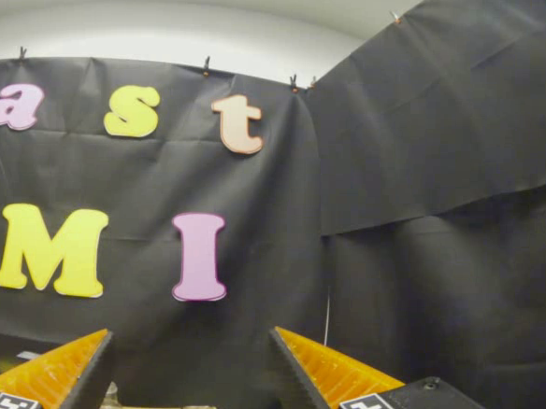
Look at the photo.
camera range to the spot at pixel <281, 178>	107.6 cm
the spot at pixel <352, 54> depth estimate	106.6 cm
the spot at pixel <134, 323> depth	72.4 cm
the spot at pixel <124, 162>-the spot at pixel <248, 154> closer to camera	the spot at pixel <124, 162>
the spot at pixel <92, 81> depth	90.9 cm
